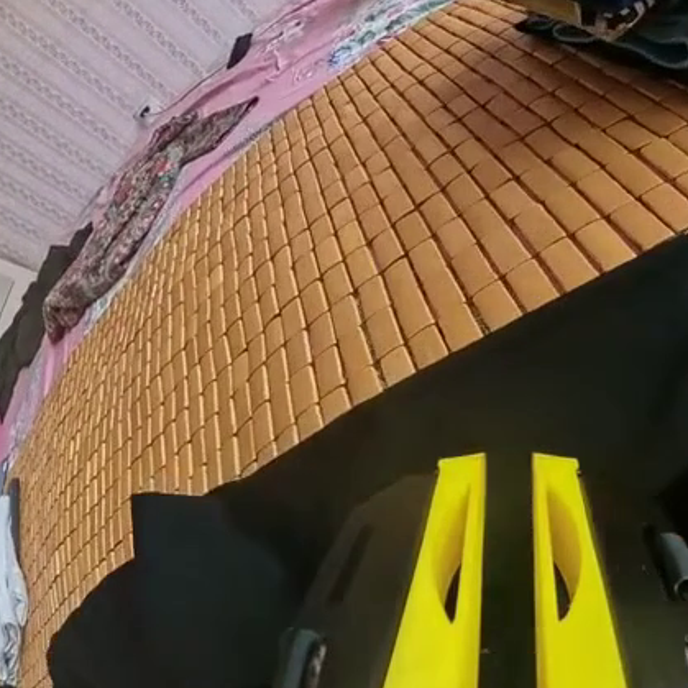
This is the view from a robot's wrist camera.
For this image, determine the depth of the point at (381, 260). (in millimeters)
Approx. 318 millimeters.
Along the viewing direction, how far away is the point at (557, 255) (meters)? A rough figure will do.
Approx. 0.22 meters.
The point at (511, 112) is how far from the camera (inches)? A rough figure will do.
Approx. 12 inches.
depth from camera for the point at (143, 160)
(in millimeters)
Approx. 971 millimeters.
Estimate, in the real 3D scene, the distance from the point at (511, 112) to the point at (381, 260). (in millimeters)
Approx. 149 millimeters.
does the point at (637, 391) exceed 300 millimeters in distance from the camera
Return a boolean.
False
